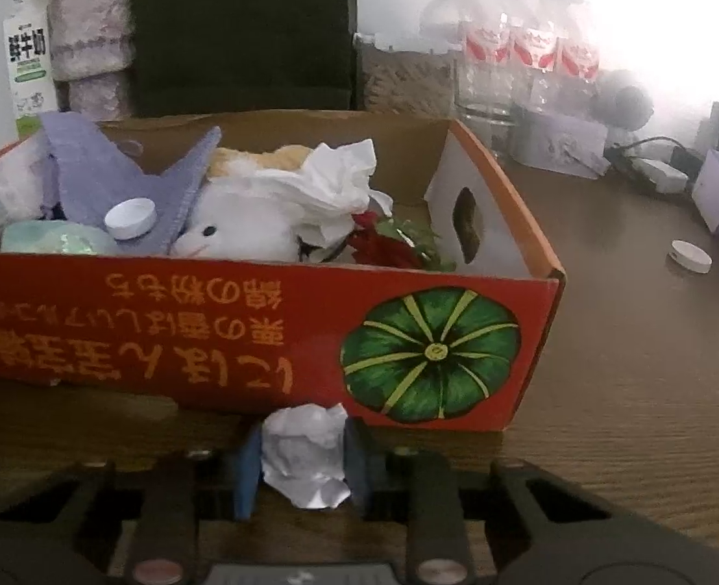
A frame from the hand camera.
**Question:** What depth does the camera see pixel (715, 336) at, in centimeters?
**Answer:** 25.2 cm

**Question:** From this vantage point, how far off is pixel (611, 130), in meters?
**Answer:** 0.546 m

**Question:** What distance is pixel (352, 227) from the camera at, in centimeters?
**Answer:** 24.4 cm

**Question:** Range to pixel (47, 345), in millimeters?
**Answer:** 162 mm

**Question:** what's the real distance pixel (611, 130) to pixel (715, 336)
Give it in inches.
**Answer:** 15.4 in

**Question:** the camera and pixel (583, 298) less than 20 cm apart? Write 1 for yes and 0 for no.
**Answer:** 0

